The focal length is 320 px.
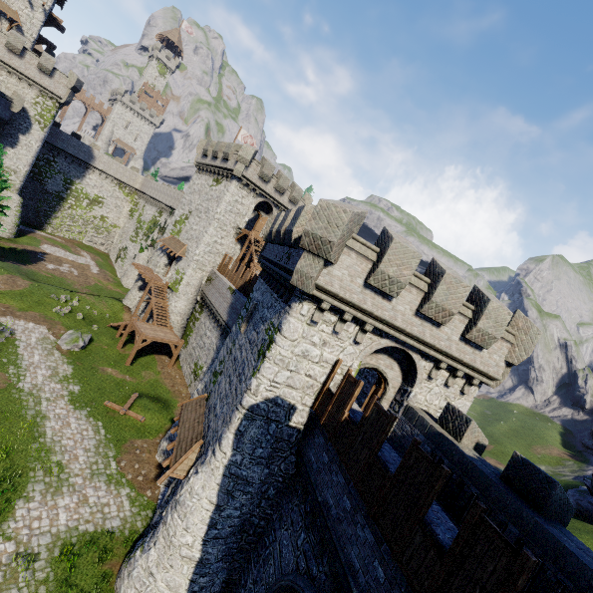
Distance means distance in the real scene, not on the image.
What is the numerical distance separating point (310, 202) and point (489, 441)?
6030 centimetres

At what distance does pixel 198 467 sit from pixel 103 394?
15.0m

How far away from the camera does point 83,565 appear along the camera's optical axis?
43.4 ft

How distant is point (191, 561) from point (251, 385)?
22.1ft

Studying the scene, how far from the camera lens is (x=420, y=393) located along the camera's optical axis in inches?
542

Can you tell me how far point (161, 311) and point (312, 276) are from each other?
26388mm

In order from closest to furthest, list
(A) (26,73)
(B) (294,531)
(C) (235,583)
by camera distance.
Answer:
(B) (294,531) → (C) (235,583) → (A) (26,73)

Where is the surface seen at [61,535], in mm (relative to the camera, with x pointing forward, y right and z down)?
(13862, -9866, 10028)

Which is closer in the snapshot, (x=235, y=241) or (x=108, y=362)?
(x=108, y=362)

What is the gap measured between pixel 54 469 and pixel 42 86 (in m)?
47.0

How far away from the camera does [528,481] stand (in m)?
9.07

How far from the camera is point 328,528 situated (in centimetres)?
932

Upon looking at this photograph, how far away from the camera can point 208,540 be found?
476 inches

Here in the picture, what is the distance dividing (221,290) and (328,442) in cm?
2204

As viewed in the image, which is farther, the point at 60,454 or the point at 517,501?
the point at 60,454

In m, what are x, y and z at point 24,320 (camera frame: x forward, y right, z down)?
(27.59, -23.01, 1.97)

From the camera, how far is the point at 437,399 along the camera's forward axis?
14057 mm

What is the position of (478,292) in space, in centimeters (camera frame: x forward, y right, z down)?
(1319, 766, -19)

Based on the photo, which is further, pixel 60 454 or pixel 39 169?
pixel 39 169

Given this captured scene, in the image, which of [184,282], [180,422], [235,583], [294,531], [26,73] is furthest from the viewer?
[26,73]

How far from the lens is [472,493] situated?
31.1ft

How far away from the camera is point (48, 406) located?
66.1 feet

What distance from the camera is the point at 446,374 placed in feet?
45.7
